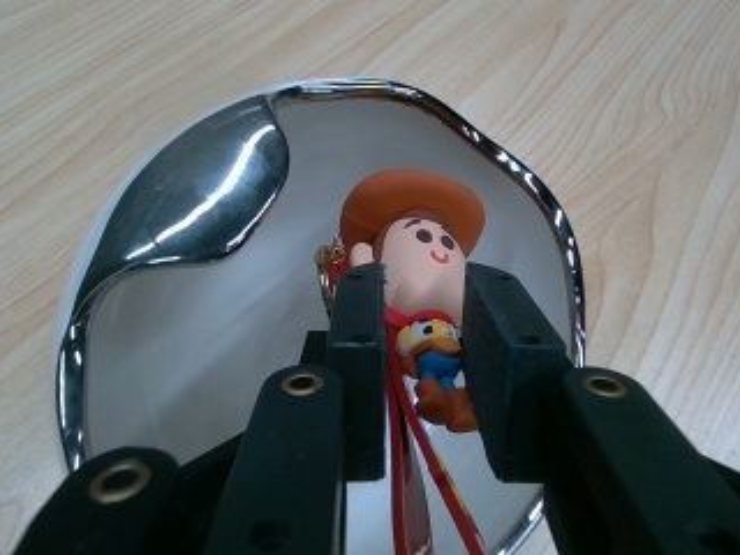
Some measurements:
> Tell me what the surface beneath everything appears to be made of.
Light wood or wood-look laminate
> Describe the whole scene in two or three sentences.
A round, pale dish with a wavy, shiny silver rim sits on a light wood-grain surface. A small cowboy character with a brown hat, a smiling face and a red strap is between the two black jaws of a gripper, which reach in from the bottom of the view.
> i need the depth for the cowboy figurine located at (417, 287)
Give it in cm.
Somewhere near 12.3cm.
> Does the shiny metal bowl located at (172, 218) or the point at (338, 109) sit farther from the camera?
It's the point at (338, 109).
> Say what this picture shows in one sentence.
A black gripper is positioned around a small cowboy figurine with a brown hat and a red strap, over a shiny-rimmed dish on a light wood-grain surface.
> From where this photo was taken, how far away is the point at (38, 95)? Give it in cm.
Roughly 25.6cm from the viewpoint.
